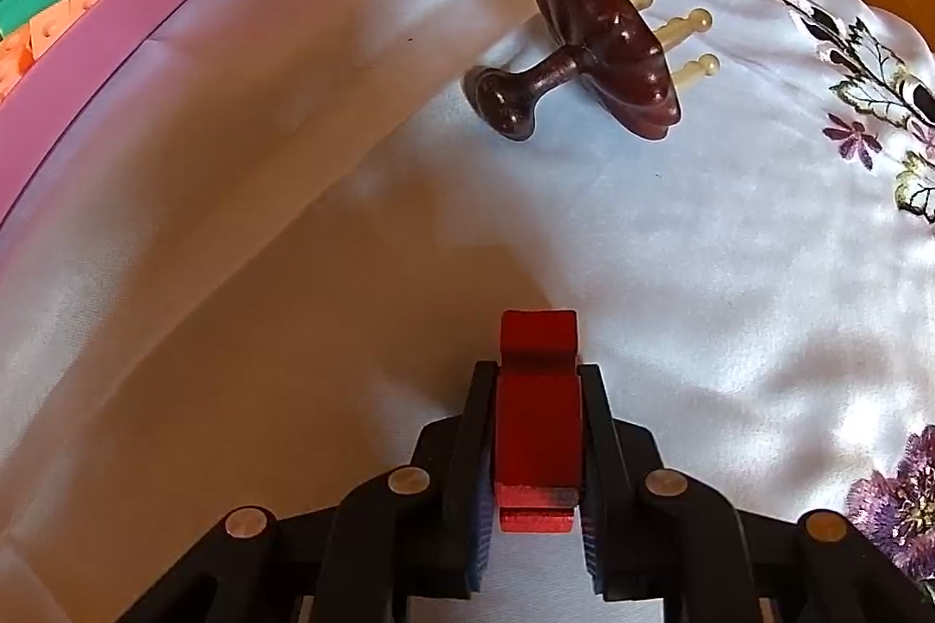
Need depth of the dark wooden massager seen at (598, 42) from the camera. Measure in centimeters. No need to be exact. 13
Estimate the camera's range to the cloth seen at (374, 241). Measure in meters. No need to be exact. 0.13
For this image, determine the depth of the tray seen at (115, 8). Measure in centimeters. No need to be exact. 13
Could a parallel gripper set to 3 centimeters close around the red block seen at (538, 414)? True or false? true
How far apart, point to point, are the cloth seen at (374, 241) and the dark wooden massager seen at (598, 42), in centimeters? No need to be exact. 8
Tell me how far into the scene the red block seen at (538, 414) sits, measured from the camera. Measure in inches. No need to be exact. 4
